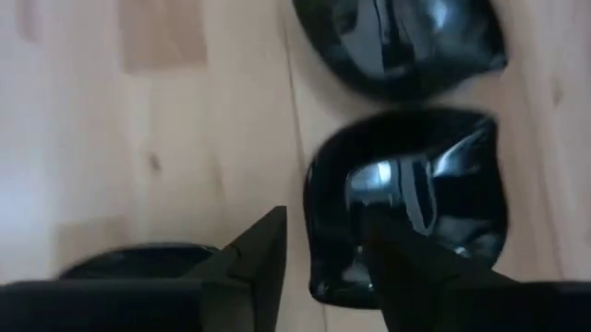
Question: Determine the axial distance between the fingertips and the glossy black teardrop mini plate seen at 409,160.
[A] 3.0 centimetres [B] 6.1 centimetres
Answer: A

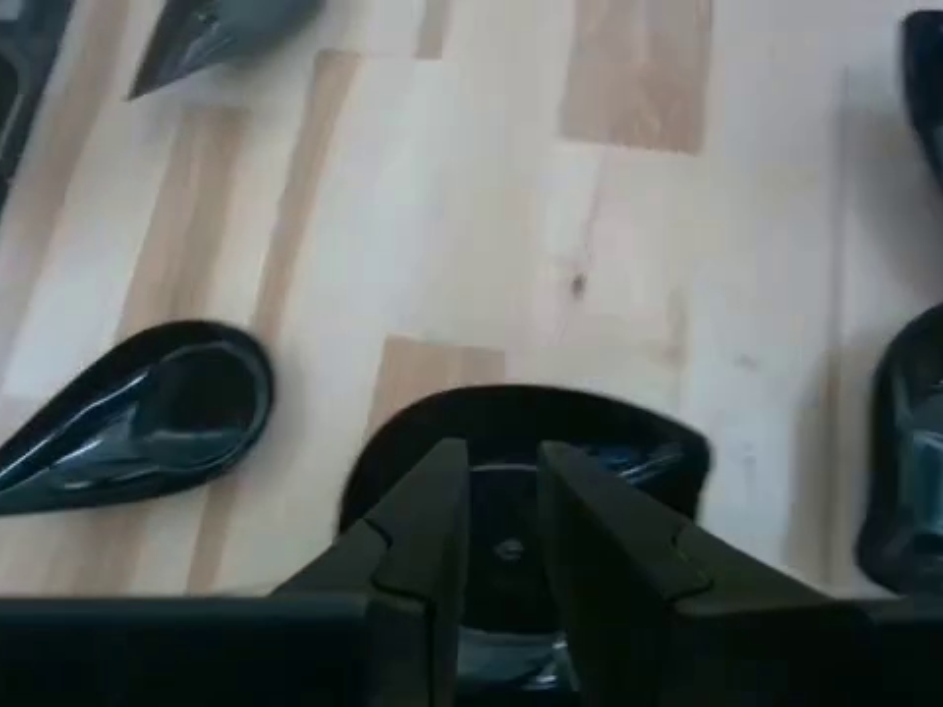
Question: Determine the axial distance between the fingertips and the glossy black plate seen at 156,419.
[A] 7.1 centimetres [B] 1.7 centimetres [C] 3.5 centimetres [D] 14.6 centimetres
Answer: A

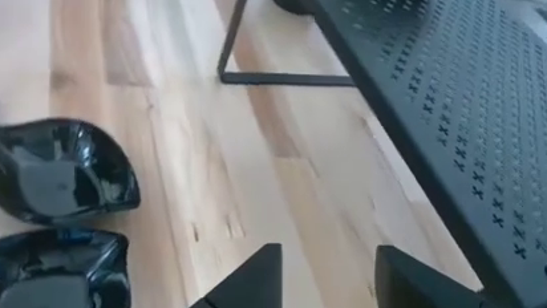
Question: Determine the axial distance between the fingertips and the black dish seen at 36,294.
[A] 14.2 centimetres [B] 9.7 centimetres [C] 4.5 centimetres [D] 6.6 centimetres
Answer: B

